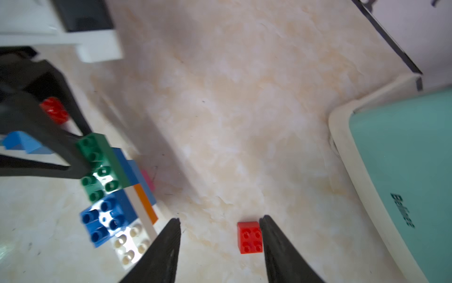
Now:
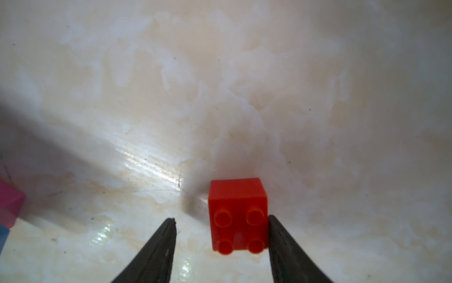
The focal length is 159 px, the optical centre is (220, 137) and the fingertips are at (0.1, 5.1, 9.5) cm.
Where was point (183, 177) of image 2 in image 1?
[227, 211]
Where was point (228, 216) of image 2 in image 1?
[248, 235]
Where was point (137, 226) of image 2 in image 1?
[196, 225]
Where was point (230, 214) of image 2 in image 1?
[248, 235]
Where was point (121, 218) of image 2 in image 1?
[191, 219]
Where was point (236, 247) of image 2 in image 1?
[251, 249]
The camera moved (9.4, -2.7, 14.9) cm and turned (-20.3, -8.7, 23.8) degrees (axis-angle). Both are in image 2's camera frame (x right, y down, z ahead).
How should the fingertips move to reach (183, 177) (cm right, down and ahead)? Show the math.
Match in image 1: (227, 211)
Lens distortion: small
Corrected for the turn = (227, 211) rotated by (20.3, 8.7, -23.8) degrees = (266, 139)
Parallax in x = 266 - 183 = 83 px
Pixels from centre = 266 - 220 = 46 px
Depth = (focal length * move right - pixels from centre * move ahead) / parallax = (159 * 9.4 - 46 * 14.9) / 83 = (1494.6 - 685.4) / 83 = 809.2 / 83 = 9.7 cm
Right of the camera = (x - centre x) * depth / focal length = (183 - 220) * 9.7 / 159 = -2.3 cm
Down from the camera = (y - centre y) * depth / focal length = (177 - 137) * 9.7 / 159 = 2.4 cm
Offset = (right, down, depth) - fingertips = (-2.3, 2.4, 9.7) - (0.1, 5.1, 9.5) = (-2.4, -2.7, 0.2) cm
Between the fingers? no
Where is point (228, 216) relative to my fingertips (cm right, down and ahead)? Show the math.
Match in image 1: (248, 235)
Lens distortion: small, but non-square pixels can throw off triangulation
Depth by eye: about 8.3 cm
Right of the camera: about 0.4 cm
Down from the camera: about 3.9 cm
Offset = (right, down, depth) - fingertips = (0.4, 3.9, 8.3) - (0.1, 5.1, 9.5) = (0.3, -1.2, -1.2) cm
Between the fingers? maybe
